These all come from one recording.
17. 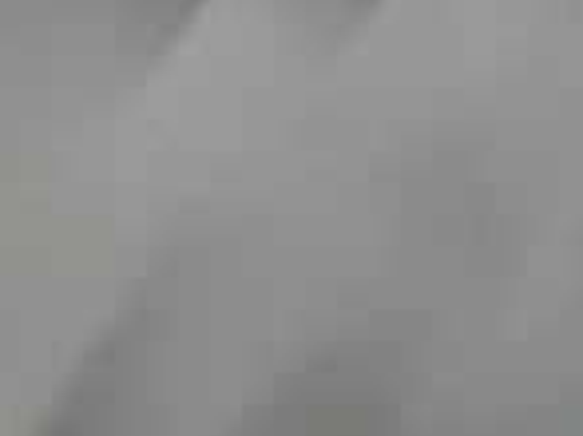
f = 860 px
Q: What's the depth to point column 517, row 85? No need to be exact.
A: 15 centimetres.
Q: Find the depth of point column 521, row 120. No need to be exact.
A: 15 centimetres.
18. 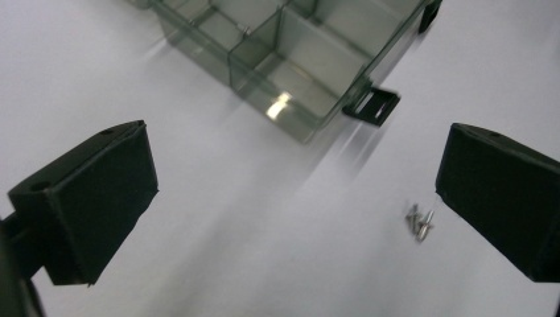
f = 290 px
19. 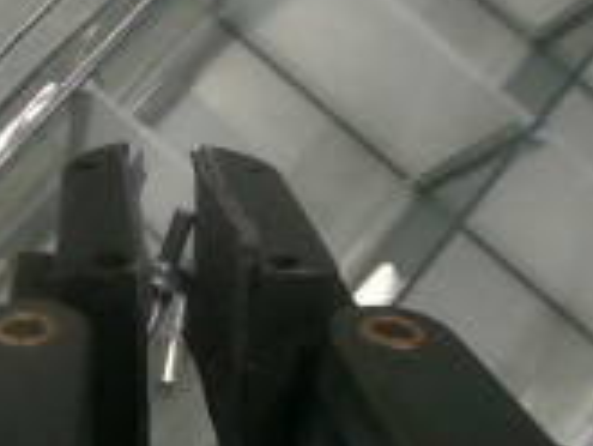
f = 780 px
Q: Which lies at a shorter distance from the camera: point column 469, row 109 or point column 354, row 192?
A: Point column 469, row 109.
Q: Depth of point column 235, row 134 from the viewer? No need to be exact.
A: 18 centimetres.
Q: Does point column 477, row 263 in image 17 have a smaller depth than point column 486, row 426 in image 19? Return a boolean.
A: False
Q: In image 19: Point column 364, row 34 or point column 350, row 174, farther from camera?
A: Point column 350, row 174.
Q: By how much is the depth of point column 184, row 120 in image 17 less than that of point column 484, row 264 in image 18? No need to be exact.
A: 3 centimetres.
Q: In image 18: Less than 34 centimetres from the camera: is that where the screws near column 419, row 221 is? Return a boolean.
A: True
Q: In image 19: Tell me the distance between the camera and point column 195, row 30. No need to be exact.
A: 18 centimetres.
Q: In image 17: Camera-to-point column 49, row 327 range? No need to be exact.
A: 14 centimetres.
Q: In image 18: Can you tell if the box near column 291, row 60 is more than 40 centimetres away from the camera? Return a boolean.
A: False
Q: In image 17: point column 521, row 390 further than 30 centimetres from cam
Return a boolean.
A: False
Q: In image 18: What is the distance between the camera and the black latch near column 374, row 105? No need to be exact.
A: 17 centimetres.
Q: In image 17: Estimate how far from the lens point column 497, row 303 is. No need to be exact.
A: 14 centimetres.
